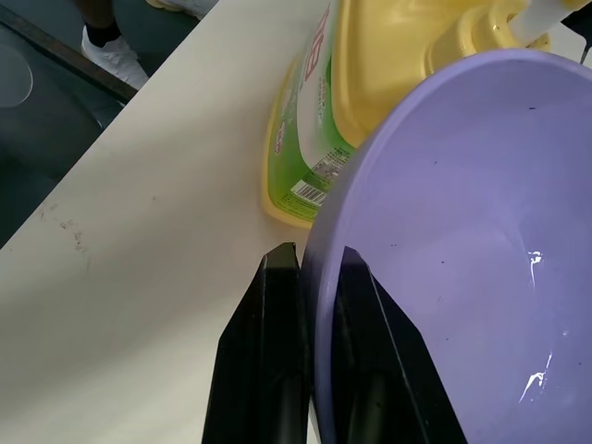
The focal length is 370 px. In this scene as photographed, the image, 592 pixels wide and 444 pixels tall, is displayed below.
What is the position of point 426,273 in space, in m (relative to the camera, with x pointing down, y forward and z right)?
(0.019, 0.130, 0.048)

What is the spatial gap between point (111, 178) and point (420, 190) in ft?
0.674

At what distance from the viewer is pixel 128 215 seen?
246 mm

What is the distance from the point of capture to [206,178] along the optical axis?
267 mm

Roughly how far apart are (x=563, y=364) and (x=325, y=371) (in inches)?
5.10

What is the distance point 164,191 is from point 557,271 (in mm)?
229

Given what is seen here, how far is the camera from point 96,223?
0.238 m

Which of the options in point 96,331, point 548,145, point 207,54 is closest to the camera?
point 548,145

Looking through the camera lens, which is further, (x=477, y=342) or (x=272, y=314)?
(x=477, y=342)

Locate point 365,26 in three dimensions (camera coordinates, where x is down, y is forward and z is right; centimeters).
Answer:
(-7.9, 14.6, 3.0)

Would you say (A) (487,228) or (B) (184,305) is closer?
(A) (487,228)

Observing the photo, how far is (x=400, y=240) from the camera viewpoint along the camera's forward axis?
0.407 ft

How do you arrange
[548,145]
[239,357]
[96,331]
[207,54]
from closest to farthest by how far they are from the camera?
[239,357] → [548,145] → [96,331] → [207,54]

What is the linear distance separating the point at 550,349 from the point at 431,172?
0.091 meters

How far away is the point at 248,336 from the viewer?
0.208ft

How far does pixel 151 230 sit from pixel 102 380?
3.84 inches

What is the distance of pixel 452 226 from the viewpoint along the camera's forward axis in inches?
5.20

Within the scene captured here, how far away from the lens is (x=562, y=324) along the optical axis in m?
0.143

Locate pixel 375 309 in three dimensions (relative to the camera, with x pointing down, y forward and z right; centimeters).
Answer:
(1.6, 6.6, 1.5)

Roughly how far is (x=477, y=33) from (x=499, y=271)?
0.282ft

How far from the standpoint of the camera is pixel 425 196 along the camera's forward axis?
12.4 cm

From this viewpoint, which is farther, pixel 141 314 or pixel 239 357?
pixel 141 314

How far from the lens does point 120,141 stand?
9.83 inches
